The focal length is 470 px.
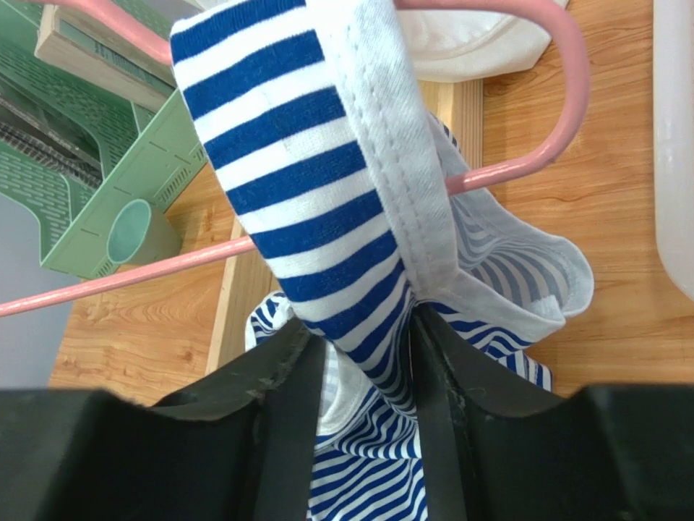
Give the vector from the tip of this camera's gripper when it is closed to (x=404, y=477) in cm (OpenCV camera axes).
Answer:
(2.8, 11.2, 12.5)

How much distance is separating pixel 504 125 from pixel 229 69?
12.84 inches

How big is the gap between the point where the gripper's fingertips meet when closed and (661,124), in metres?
0.16

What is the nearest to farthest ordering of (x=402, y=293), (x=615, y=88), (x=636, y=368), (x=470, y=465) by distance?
1. (x=470, y=465)
2. (x=402, y=293)
3. (x=636, y=368)
4. (x=615, y=88)

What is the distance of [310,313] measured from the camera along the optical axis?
10.5cm

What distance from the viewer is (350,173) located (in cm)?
9.4

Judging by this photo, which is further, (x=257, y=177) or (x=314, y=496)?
(x=314, y=496)

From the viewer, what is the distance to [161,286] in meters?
0.61

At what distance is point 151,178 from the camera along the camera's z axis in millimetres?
625

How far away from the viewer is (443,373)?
0.297 ft

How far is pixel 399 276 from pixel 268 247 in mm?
33

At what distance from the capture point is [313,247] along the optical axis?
9.7 centimetres

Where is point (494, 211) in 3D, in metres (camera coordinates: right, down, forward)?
(0.052, -0.017, 0.162)

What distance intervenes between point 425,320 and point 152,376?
52.4cm

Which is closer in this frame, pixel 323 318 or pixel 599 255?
pixel 323 318

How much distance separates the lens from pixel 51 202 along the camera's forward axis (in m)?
0.73

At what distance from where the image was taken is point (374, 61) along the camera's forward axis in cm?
8.7

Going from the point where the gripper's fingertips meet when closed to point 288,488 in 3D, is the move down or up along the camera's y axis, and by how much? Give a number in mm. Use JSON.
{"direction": "down", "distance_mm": 30}

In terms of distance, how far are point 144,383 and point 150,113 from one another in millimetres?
358

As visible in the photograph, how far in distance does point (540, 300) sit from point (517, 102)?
0.25m

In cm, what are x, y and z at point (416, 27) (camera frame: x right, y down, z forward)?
(4.9, -16.6, 32.7)

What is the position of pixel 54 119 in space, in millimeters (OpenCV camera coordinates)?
(-380, -184, 618)

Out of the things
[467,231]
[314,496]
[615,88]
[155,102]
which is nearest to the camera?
[467,231]

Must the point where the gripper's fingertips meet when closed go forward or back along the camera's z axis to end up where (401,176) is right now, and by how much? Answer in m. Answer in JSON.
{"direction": "back", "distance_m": 0.051}

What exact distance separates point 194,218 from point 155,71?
8.21 inches

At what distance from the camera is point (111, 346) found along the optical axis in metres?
0.65

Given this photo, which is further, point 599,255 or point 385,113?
point 599,255
